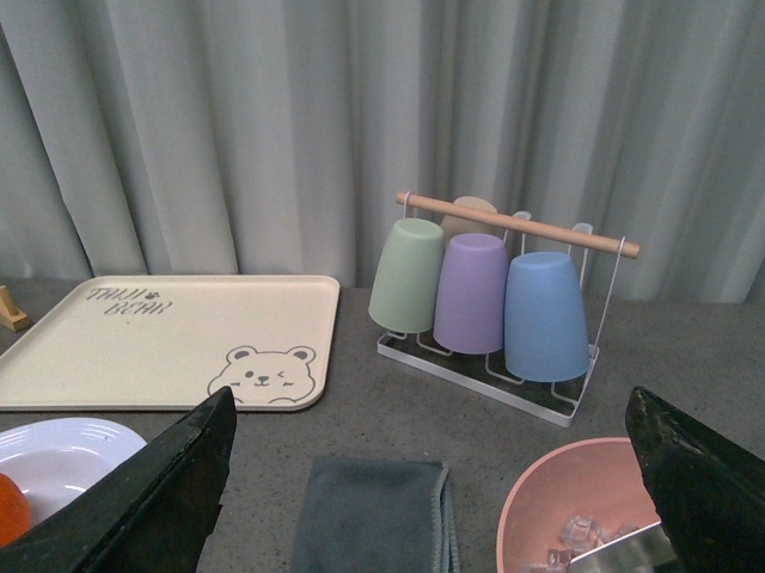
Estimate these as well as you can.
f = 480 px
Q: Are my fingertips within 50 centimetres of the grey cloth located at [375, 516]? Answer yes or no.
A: Yes.
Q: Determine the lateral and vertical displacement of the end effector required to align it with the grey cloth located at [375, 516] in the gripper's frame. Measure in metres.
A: Left 0.01 metres, down 0.27 metres.
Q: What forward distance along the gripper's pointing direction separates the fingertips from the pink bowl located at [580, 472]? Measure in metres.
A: 0.15 metres.
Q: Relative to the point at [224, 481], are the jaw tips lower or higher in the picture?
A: Higher.
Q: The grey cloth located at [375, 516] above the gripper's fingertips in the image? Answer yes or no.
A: No.
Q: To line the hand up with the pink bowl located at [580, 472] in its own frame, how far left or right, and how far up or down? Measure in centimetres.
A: Right 13 centimetres, down 20 centimetres.
